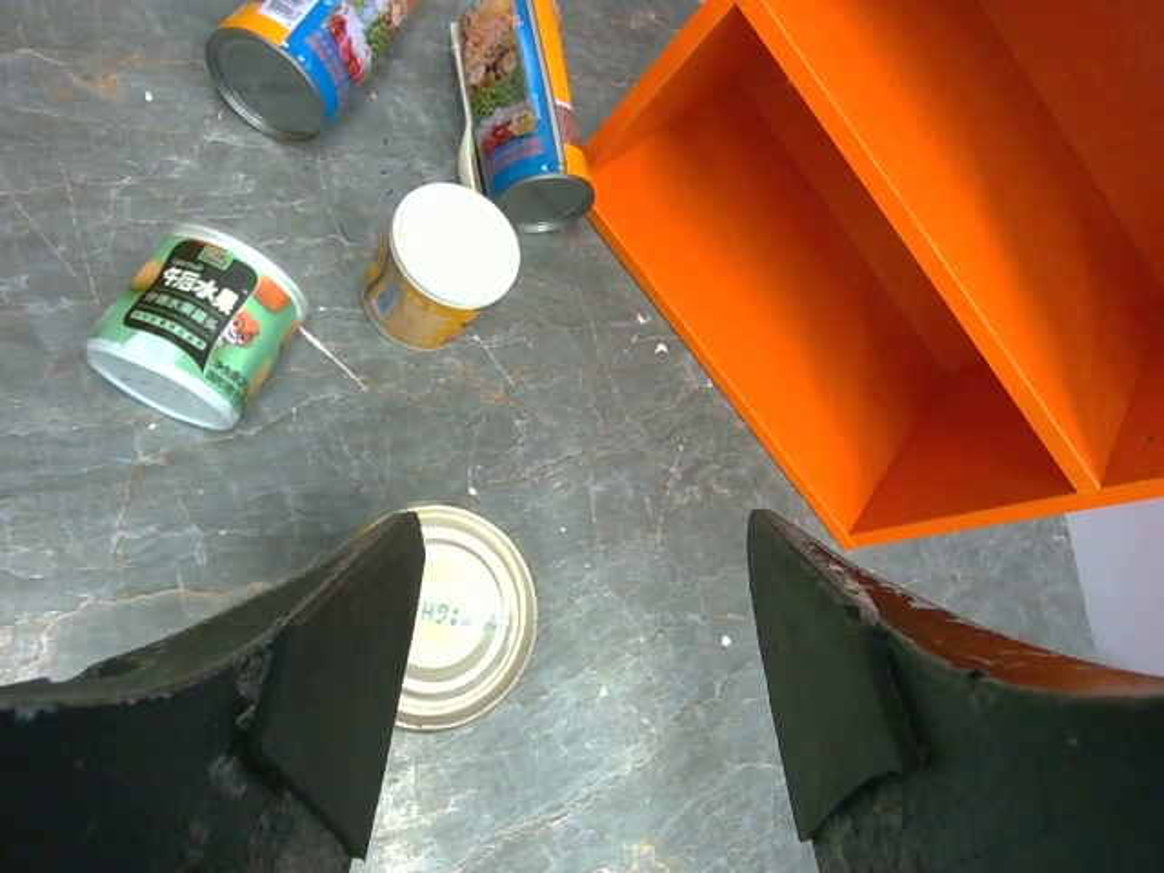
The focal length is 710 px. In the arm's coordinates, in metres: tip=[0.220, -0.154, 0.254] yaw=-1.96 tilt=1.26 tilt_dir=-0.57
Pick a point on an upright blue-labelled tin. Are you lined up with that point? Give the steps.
Upright blue-labelled tin: at (453, 617)
Going straight down, the gripper lands at: (336, 617)
Offset right in the image ~ 0.021 m
Offset up in the image ~ -0.007 m
Image right, in the arm's axes = (cos(yaw), sin(yaw)) = (cos(-1.96), sin(-1.96)) = (-0.379, -0.925)
Image up, in the arm's axes = (-sin(yaw), cos(yaw)) = (0.925, -0.379)
Move = offset right * image right + offset up * image up = 0.021 * (-0.379, -0.925) + (-0.007) * (0.925, -0.379) = (-0.014, -0.017) m
Target = tip + move = (0.220, -0.154) + (-0.014, -0.017) = (0.206, -0.171) m
Distance to move = sqrt((-0.014)**2 + (-0.017)**2) = 0.022 m
Lined up (within 0.02 m)? 0.022 >= 0.02, so no
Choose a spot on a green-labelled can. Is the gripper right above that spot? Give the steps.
Green-labelled can: at (197, 326)
Going straight down, the gripper lands at: (336, 617)
Offset right in the image ~ -0.082 m
Offset up in the image ~ 0.109 m
Image right, in the arm's axes = (cos(yaw), sin(yaw)) = (cos(-1.96), sin(-1.96)) = (-0.379, -0.925)
Image up, in the arm's axes = (-sin(yaw), cos(yaw)) = (0.925, -0.379)
Move = offset right * image right + offset up * image up = -0.082 * (-0.379, -0.925) + 0.109 * (0.925, -0.379) = (0.132, 0.035) m
Target = tip + move = (0.220, -0.154) + (0.132, 0.035) = (0.352, -0.119) m
Distance to move = sqrt(0.132**2 + 0.035**2) = 0.137 m
Lined up (within 0.02 m)? 0.137 >= 0.02, so no
